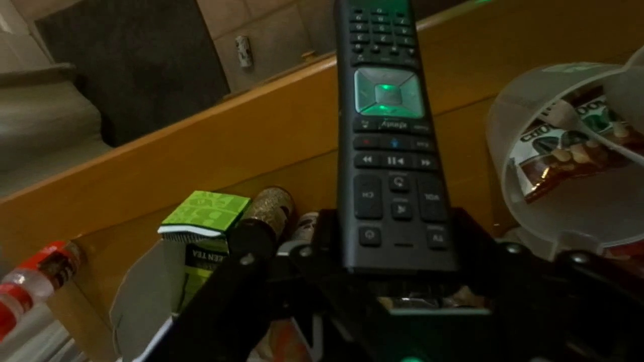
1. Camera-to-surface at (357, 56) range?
18.6 cm.
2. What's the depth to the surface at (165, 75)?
134.7 cm.
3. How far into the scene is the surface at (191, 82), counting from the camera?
134.2 cm.
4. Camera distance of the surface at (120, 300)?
31.9 cm.
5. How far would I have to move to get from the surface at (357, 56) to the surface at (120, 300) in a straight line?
28.7 cm.
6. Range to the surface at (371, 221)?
13.9 cm.
